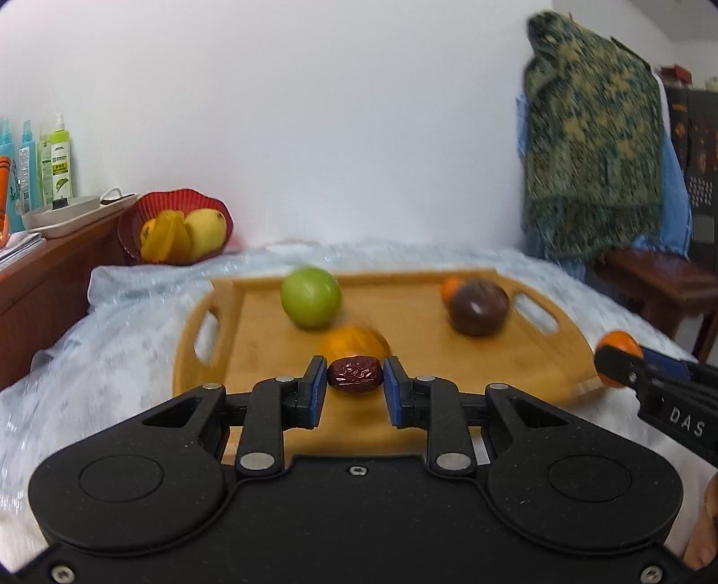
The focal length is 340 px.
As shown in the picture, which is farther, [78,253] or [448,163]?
[448,163]

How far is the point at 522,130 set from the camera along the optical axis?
0.709 m

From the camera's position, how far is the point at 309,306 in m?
0.307

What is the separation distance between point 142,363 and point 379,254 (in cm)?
43.4

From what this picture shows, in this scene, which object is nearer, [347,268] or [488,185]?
[347,268]

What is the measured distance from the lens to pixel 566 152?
2.081 ft

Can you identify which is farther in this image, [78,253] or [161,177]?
[161,177]

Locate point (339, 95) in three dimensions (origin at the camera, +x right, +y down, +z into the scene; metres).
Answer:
(-0.038, -0.399, 0.637)

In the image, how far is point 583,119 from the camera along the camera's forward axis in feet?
2.002

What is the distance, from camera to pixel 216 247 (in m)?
0.533

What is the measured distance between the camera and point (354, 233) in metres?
0.762

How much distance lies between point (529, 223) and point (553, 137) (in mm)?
238

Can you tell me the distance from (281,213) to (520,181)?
614 millimetres

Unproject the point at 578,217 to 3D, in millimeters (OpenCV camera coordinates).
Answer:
(542, -160, 681)

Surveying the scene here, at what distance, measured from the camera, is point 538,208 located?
2.330ft

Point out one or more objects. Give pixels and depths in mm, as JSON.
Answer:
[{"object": "green fruit", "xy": [311, 296], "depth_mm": 307}, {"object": "orange fruit", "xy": [354, 342], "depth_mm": 234}, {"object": "wrinkled red date", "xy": [354, 375], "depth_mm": 139}, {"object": "dark brown fruit", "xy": [479, 307], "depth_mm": 309}, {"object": "wooden tray", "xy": [516, 372], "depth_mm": 274}]

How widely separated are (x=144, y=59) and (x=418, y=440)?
0.851 meters

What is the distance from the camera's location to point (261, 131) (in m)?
0.639
